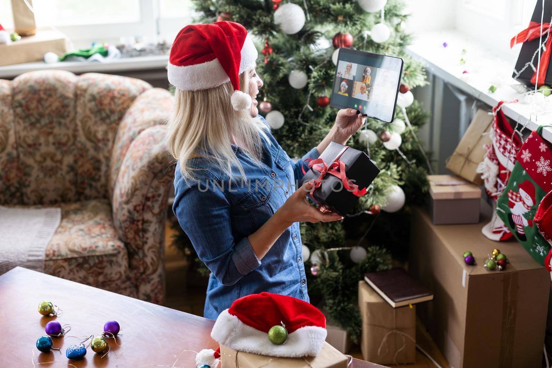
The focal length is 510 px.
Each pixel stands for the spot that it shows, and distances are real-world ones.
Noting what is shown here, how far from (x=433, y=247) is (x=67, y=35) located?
2.26 m

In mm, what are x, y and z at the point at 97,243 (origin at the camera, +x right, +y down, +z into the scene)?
(-663, 222, 1910)

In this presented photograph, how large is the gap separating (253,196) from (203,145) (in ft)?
0.53

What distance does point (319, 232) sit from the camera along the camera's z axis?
2.03m

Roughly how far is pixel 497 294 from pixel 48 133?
1.94 m

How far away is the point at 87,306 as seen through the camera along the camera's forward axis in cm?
116

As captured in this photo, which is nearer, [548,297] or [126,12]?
[548,297]

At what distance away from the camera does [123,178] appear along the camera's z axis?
1941 millimetres

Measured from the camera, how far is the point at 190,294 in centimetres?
242

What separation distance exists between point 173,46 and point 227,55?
146mm

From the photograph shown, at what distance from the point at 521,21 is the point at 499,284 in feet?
3.14

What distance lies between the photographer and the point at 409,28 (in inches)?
94.0

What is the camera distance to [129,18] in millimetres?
2898

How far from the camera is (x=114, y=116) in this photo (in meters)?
2.31

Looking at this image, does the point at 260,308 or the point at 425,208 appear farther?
the point at 425,208

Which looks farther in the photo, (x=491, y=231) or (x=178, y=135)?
(x=491, y=231)

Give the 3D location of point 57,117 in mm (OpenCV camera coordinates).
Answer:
(-986, -301, 2312)

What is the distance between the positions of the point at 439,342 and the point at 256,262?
1101mm

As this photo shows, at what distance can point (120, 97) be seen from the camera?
2316mm

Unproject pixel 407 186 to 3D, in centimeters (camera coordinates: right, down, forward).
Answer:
(51, 1, 200)

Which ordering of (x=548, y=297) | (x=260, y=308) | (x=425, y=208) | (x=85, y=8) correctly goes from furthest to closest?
(x=85, y=8) → (x=425, y=208) → (x=548, y=297) → (x=260, y=308)

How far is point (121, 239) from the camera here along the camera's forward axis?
193 cm

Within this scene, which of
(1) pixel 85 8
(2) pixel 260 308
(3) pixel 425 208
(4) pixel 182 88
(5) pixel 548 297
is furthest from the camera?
(1) pixel 85 8
